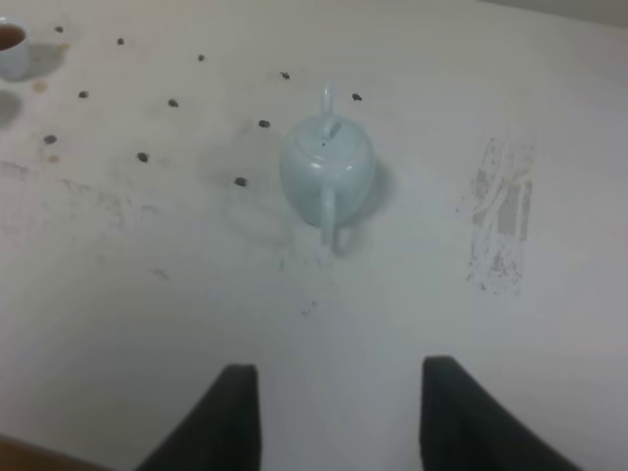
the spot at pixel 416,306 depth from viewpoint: 42 cm
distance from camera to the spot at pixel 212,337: 40 cm
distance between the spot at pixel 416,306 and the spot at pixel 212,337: 14 cm
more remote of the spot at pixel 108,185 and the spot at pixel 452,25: the spot at pixel 452,25
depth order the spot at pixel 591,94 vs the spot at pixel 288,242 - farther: the spot at pixel 591,94
